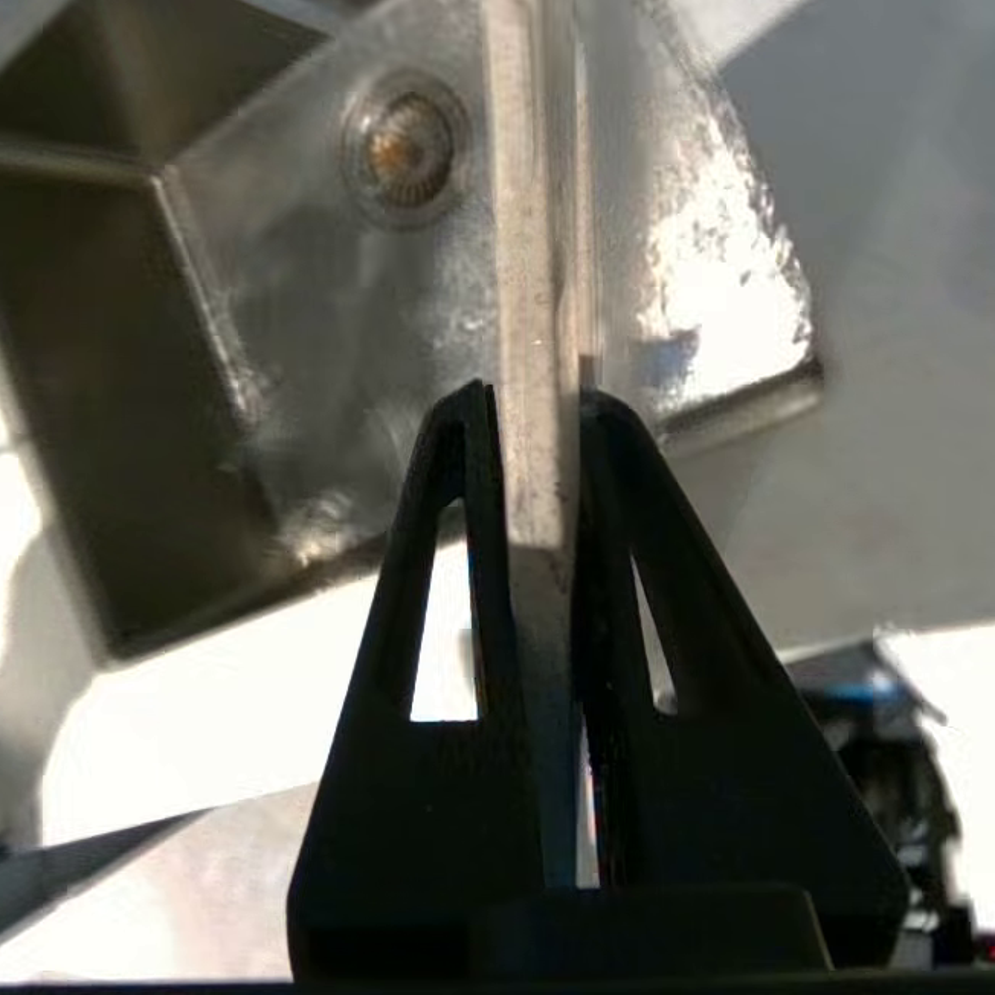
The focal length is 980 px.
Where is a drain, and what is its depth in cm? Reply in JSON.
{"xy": [409, 119], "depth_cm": 71.0}
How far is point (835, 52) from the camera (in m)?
0.39
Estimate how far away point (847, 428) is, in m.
0.41
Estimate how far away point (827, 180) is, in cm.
39.9
